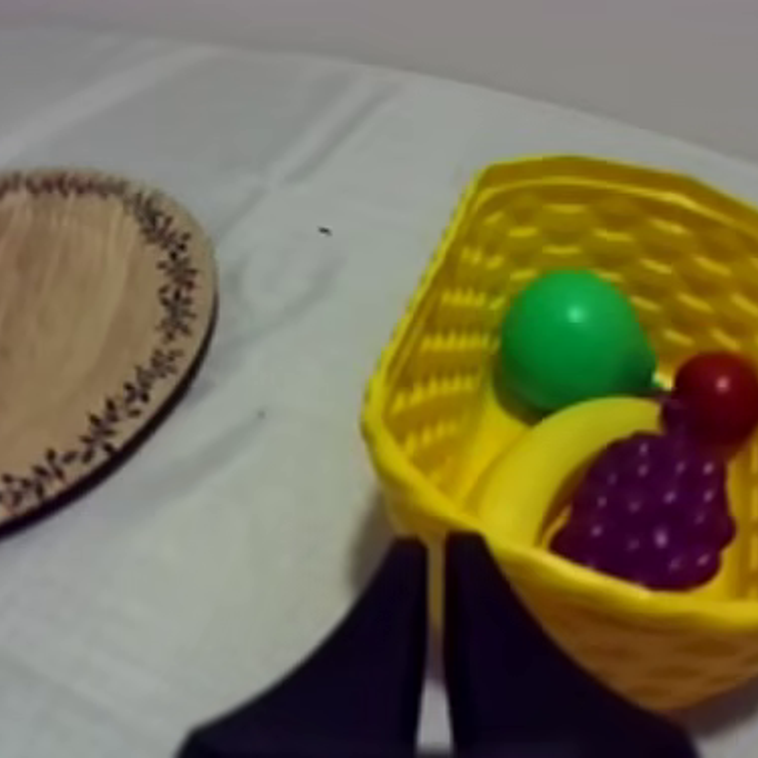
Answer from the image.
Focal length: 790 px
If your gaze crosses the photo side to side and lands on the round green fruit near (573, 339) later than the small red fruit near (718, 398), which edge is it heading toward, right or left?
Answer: left
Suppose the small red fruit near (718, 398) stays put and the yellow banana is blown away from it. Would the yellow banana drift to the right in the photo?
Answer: no
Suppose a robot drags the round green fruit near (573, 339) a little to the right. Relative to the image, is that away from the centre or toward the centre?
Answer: away from the centre
